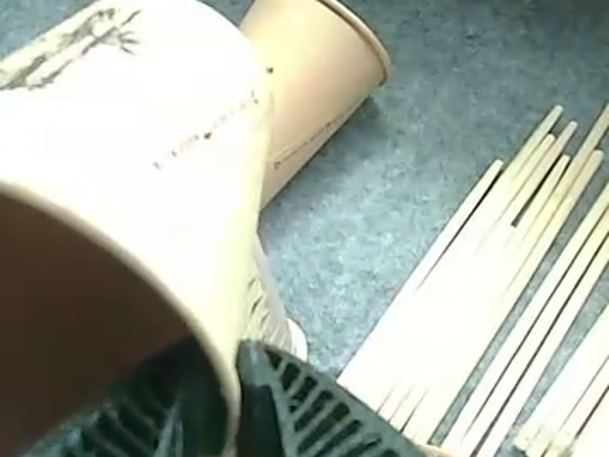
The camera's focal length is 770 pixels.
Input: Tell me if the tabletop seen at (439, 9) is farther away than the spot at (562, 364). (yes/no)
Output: Yes.
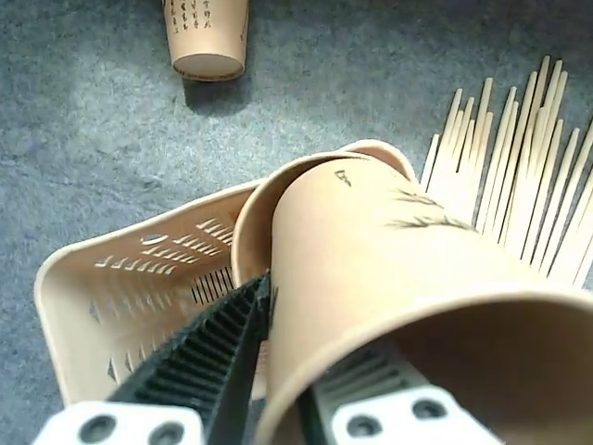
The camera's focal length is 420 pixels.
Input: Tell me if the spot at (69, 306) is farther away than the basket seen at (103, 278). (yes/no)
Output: No.
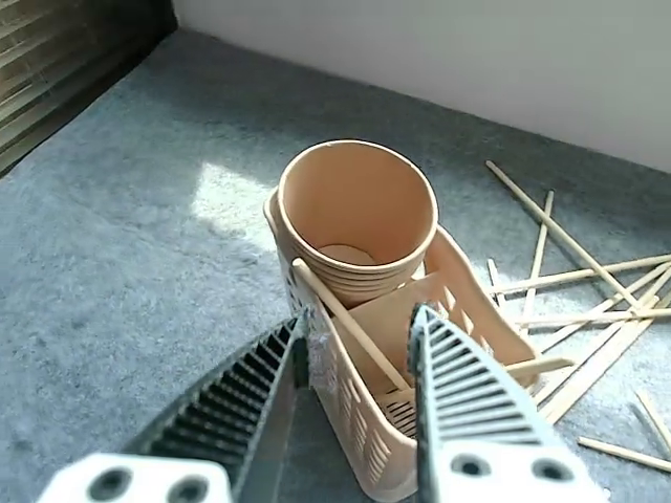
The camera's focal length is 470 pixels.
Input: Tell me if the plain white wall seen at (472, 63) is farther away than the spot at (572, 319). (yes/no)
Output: Yes.
